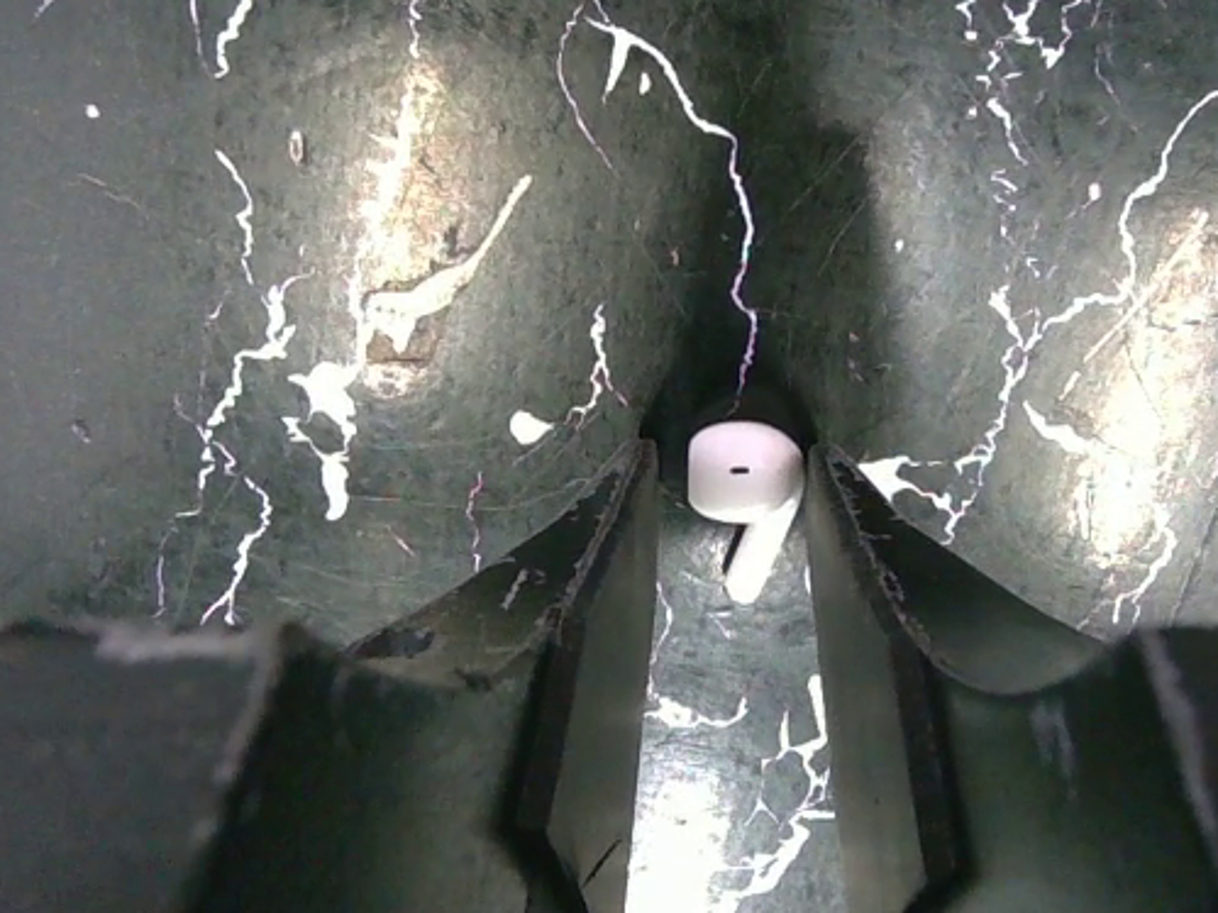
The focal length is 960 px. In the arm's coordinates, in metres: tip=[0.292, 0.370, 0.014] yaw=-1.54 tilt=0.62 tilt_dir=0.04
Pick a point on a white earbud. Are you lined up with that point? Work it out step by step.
White earbud: at (745, 465)
Where the gripper would land if lowered vertically: (730, 466)
Offset right in the image ≈ 0.002 m
Offset up in the image ≈ 0.003 m
Image right, in the arm's axes = (cos(yaw), sin(yaw)) = (cos(-1.54), sin(-1.54)) = (0.031, -1.000)
Image up, in the arm's axes = (-sin(yaw), cos(yaw)) = (1.000, 0.031)
Move = offset right × image right + offset up × image up = 0.002 × (0.031, -1.000) + 0.003 × (1.000, 0.031) = (0.003, -0.002) m
Goal = tip + move = (0.292, 0.370) + (0.003, -0.002) = (0.295, 0.368) m
Length of the move = √(0.003² + (-0.002)²) = 0.004 m
Lined up (within 0.02 m)? 0.004 < 0.02, so yes
